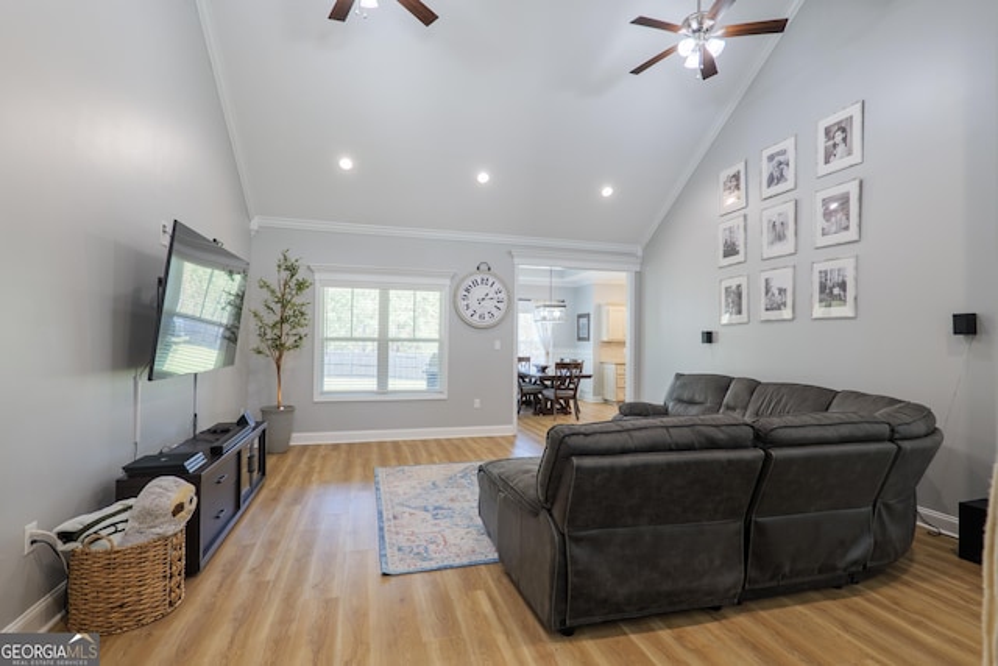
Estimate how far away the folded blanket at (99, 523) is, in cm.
208.4
